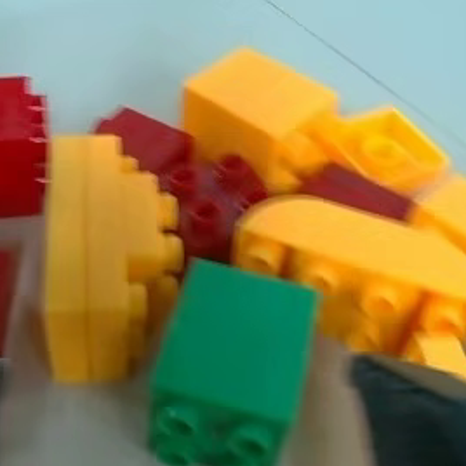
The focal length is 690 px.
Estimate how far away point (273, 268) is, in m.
0.171
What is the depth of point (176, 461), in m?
0.159
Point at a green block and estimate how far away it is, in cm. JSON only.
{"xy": [228, 376], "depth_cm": 14.3}
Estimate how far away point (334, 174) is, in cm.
20.3
